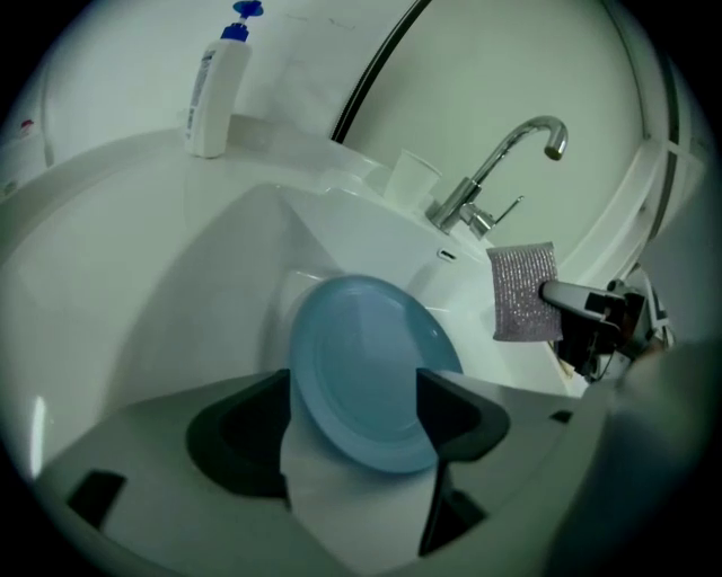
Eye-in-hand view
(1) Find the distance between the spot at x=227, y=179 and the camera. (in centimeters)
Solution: 11.9 centimeters.
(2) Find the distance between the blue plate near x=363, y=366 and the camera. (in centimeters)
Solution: 19.4 centimeters.
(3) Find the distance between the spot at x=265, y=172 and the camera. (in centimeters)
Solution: 15.9 centimeters.
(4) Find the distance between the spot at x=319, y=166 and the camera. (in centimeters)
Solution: 22.5 centimeters.
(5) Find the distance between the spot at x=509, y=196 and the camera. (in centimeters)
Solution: 44.8 centimeters.
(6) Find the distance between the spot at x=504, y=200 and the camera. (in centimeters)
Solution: 45.8 centimeters.
